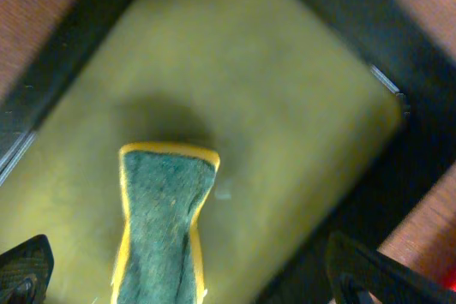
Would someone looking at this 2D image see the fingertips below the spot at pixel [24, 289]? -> No.
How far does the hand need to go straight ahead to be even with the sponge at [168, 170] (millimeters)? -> 52mm.
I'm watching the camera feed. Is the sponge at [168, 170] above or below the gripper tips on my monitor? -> Above.
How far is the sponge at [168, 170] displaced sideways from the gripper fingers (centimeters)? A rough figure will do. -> 1cm left.
